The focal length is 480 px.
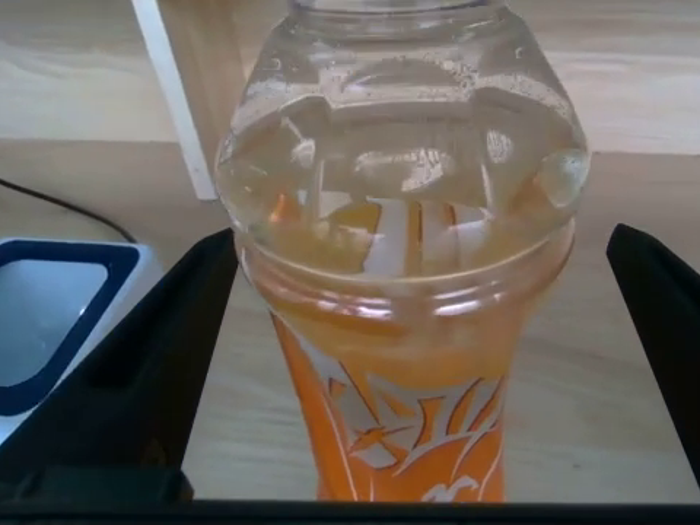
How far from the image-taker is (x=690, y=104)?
345mm

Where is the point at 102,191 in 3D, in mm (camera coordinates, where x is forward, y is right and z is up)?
(413, -206, 59)

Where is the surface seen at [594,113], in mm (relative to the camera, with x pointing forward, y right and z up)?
(366, 197, 121)

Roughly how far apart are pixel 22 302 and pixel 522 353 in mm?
238

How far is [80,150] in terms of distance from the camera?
18.98 inches

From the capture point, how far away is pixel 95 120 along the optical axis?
1.586ft

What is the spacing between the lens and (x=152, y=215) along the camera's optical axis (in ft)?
1.233

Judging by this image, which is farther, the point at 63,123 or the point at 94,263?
the point at 63,123

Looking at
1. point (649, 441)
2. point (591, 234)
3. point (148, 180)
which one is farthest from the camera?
point (148, 180)

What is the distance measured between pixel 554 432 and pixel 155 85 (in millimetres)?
421

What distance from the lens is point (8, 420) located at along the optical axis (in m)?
0.179

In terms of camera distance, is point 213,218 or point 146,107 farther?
point 146,107

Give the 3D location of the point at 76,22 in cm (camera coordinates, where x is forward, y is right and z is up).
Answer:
(41.4, -22.8, 20.1)

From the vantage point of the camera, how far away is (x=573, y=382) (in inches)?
8.82

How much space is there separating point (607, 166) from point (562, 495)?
273 millimetres

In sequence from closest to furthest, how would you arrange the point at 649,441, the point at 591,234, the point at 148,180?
the point at 649,441, the point at 591,234, the point at 148,180

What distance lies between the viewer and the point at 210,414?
0.230 metres

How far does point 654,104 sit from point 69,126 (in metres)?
0.540

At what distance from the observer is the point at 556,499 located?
19.4 centimetres

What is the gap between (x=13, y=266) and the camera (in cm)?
23.7

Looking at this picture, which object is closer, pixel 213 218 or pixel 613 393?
pixel 613 393

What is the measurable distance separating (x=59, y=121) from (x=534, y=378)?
1.667ft

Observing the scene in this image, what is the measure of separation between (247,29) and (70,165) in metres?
0.213
